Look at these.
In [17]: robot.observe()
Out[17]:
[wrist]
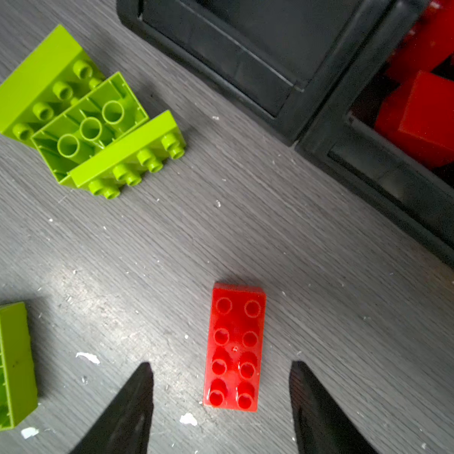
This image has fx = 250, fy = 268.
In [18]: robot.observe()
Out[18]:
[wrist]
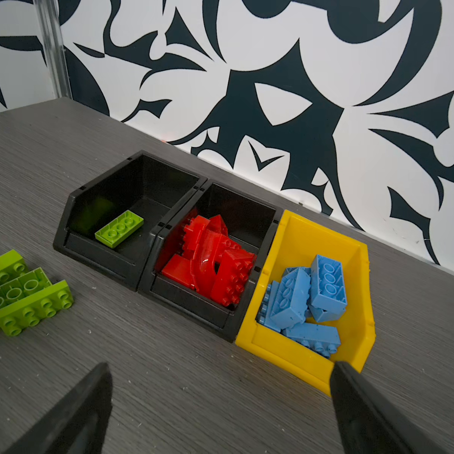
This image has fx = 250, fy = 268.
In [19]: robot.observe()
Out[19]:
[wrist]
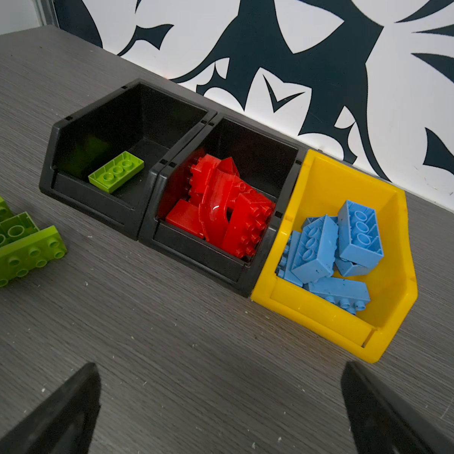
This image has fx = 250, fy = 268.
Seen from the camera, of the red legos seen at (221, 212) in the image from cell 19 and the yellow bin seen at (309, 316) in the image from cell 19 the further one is the red legos.
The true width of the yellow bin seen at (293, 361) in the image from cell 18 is 12.1 centimetres.
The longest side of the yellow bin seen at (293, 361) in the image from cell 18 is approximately 17.8 centimetres.
